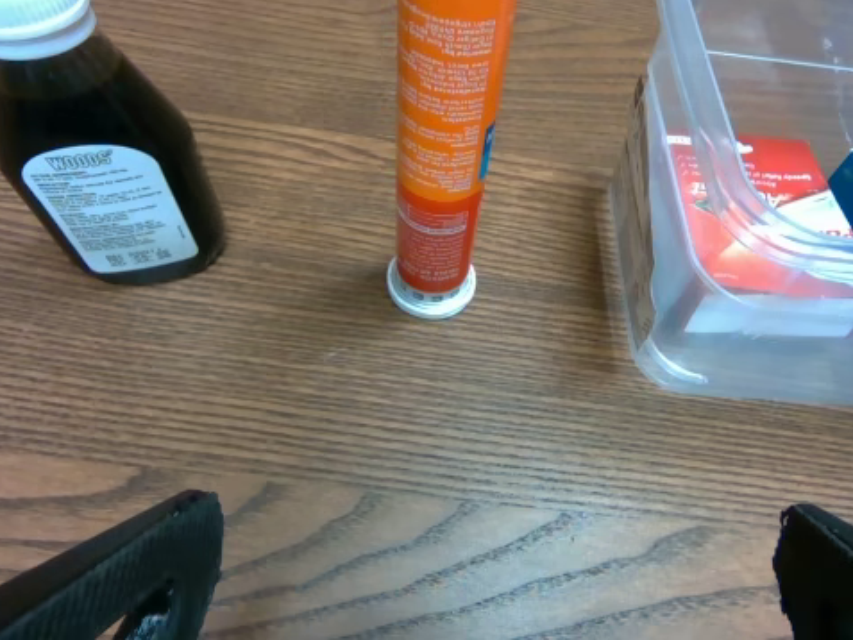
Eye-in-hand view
A cursor meant for the dark bottle at (92, 138) was placed on the orange tube by mistake. Which direction, as seen in this photo, corrects it: left or right?
(1) right (2) left

2

If a person looks straight into the lens, is the orange tube on their left side relative to the white cap at (13, 25)?
(1) yes (2) no

1

If the robot turned its wrist camera as little as possible so that the white cap at (13, 25) just slipped out of view, would it turn right or left?
(1) right (2) left

1

If the camera rolled a full turn around its lens axis, which side of the image would the dark bottle at (92, 138) be on, left or right?
(1) right (2) left

2

